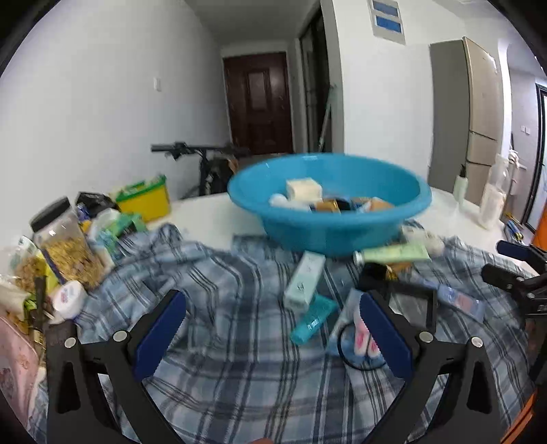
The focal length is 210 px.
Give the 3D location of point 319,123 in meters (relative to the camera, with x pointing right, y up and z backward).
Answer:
(0.602, 1.396, -2.421)

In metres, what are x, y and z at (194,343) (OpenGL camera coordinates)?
(-0.082, -0.117, -0.184)

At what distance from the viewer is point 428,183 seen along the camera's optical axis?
156.9 centimetres

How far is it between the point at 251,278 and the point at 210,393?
0.160 meters

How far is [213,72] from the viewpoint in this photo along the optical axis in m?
2.368

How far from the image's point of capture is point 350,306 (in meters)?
0.201

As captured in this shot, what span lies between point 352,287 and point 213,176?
1272 millimetres

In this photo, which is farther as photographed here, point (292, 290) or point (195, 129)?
point (195, 129)

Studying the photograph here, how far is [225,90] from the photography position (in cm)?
326.8

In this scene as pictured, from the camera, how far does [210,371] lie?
0.166 metres

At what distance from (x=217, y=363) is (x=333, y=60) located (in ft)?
6.226

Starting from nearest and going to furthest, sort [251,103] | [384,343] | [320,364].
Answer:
[384,343] < [320,364] < [251,103]

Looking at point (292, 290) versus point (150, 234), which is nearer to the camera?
point (292, 290)

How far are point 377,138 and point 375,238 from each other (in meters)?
1.559

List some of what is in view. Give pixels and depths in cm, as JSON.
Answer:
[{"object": "yellow tub", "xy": [145, 198], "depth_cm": 42.3}, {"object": "teal tube", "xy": [313, 323], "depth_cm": 19.8}, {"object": "white box", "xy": [304, 280], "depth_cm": 23.2}, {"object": "plaid cloth", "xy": [222, 342], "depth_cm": 19.7}, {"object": "blue basin", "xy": [328, 219], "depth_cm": 20.3}, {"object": "green tube", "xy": [393, 253], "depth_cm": 24.1}]

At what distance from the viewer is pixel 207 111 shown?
2.193 m

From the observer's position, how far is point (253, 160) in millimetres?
3889

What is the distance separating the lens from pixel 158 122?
104.5 centimetres
